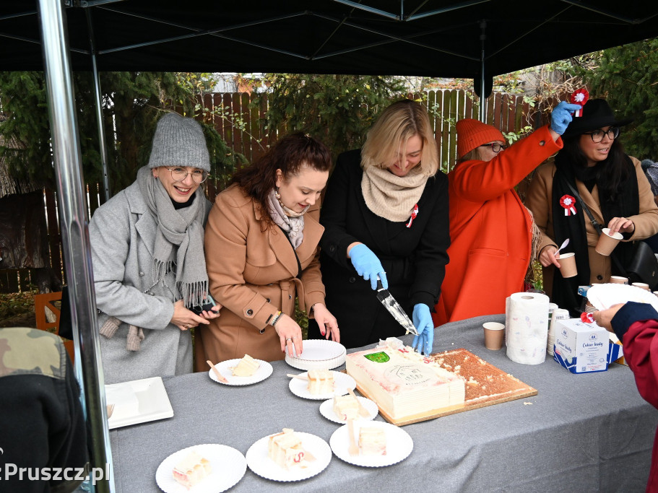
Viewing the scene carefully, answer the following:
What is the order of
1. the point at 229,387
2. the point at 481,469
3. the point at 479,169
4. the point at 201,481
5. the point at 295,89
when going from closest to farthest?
the point at 201,481, the point at 481,469, the point at 229,387, the point at 479,169, the point at 295,89

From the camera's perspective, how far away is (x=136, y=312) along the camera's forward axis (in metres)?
1.80

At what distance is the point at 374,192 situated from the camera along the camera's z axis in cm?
235

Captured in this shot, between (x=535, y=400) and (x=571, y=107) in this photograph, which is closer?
(x=535, y=400)

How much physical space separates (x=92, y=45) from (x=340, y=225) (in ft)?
6.06

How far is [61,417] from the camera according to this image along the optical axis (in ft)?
2.51

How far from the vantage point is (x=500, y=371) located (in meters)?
1.71

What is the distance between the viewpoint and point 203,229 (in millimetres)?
2053

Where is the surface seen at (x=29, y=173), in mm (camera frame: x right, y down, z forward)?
(-2670, -650, 4311)

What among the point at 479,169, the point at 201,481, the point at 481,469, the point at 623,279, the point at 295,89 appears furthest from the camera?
the point at 295,89

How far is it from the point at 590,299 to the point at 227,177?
12.8 feet

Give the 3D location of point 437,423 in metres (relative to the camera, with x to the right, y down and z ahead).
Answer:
(0.31, 0.51, 1.41)

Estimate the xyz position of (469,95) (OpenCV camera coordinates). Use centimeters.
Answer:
(194, -208, 680)

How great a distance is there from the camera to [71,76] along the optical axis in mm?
984

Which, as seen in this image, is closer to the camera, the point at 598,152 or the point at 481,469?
the point at 481,469

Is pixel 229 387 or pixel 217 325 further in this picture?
pixel 217 325

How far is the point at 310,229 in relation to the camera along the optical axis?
217 cm

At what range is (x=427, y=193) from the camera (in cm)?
238

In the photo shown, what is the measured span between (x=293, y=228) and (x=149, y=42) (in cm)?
171

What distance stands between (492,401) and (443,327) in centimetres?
71

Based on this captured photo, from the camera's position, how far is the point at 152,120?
4495 mm

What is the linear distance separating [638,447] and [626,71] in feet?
12.8

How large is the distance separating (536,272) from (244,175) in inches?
247
